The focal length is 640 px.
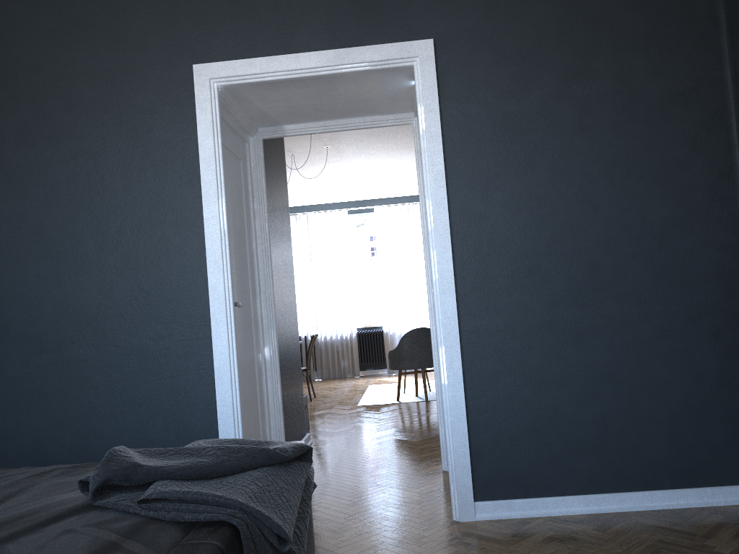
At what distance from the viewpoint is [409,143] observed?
7674mm

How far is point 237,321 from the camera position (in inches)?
139

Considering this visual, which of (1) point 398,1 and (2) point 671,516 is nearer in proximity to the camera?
(2) point 671,516

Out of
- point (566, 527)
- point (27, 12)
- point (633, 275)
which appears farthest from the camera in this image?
point (27, 12)

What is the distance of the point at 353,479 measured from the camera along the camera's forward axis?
153 inches

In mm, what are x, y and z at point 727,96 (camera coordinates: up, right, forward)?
(890, 1669, 2981)

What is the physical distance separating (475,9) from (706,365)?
6.54ft

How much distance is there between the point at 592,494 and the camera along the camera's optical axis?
295cm

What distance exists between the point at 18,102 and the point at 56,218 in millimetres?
628

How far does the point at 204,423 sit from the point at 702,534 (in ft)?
7.28

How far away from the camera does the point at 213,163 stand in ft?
10.2

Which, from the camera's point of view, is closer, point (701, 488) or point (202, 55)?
point (701, 488)

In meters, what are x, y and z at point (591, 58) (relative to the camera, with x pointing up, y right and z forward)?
(1.09, 1.05, 3.03)

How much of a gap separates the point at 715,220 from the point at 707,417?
908mm

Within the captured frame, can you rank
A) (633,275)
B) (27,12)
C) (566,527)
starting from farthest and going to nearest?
(27,12) → (633,275) → (566,527)

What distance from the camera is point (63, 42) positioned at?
321cm

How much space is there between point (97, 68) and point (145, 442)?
187cm

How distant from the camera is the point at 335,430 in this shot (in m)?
5.66

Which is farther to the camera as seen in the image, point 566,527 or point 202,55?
point 202,55

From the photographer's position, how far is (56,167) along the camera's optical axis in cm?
318

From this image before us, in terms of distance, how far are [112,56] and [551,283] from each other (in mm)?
2422

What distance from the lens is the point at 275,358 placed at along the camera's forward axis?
4018mm

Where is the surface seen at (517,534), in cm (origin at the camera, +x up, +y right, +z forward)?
(-106, 63, 273)
